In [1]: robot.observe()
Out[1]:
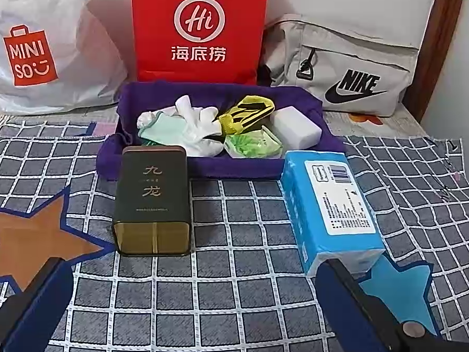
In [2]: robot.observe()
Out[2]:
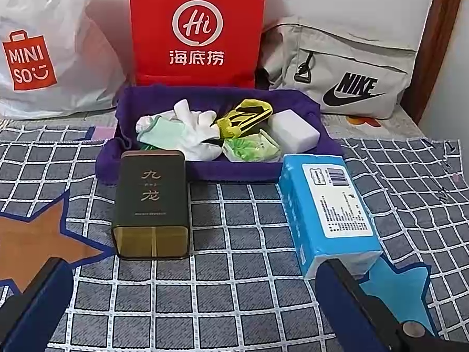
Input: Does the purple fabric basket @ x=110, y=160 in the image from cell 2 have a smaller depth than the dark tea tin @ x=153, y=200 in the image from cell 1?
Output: No.
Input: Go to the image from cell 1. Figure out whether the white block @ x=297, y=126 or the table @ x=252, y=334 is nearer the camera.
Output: The table.
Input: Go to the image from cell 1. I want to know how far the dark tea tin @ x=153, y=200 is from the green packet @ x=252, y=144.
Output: Around 18.8 centimeters.
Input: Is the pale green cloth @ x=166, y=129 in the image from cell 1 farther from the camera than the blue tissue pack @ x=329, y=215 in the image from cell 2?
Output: Yes.
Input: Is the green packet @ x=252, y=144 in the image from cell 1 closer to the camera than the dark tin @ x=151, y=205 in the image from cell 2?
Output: No.
